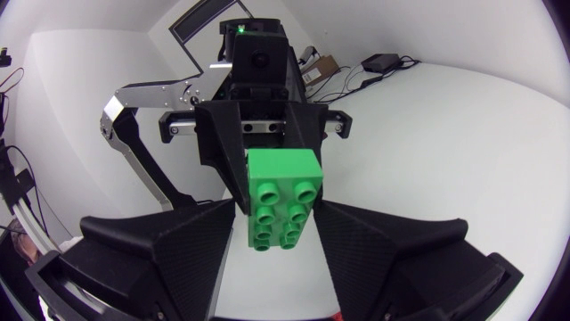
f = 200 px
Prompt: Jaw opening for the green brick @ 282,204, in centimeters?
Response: 2.8

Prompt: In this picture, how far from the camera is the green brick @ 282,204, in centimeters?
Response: 9.0

